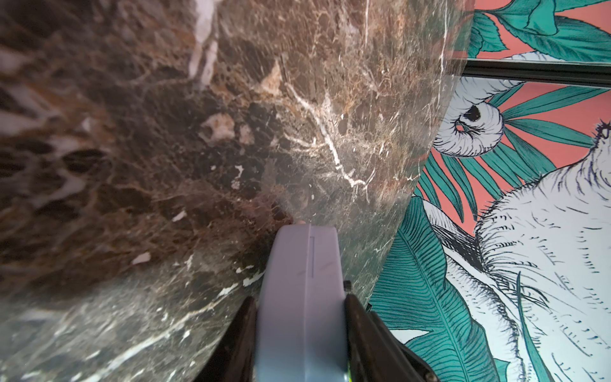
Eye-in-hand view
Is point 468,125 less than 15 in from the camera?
No.

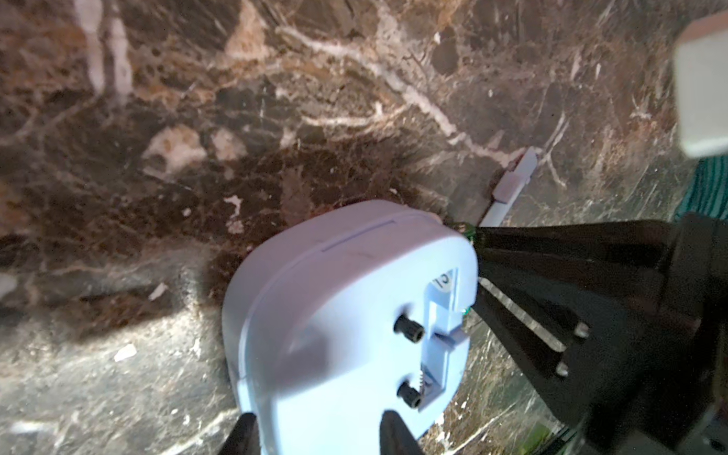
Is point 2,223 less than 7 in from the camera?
Yes.

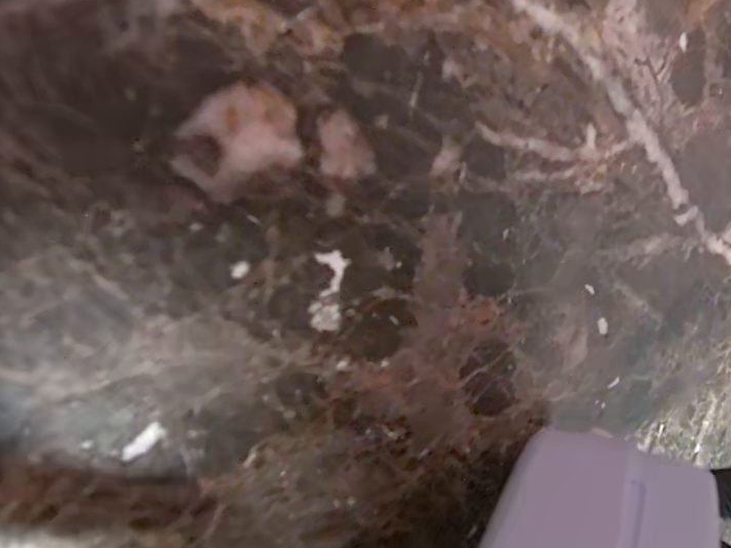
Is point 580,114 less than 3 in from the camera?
No.

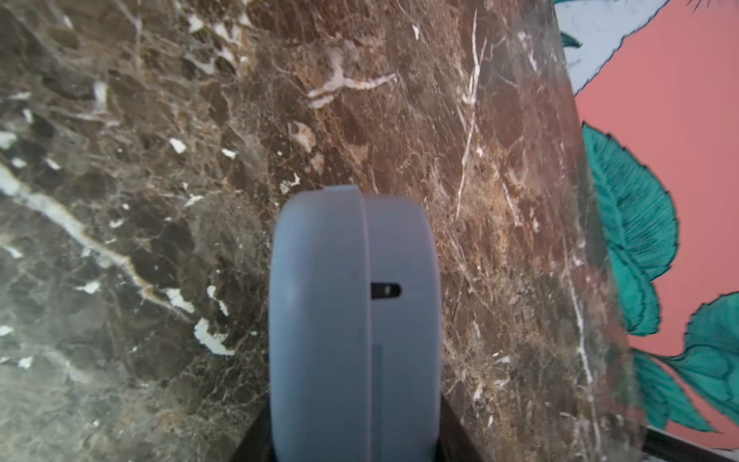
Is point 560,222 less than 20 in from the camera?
Yes.

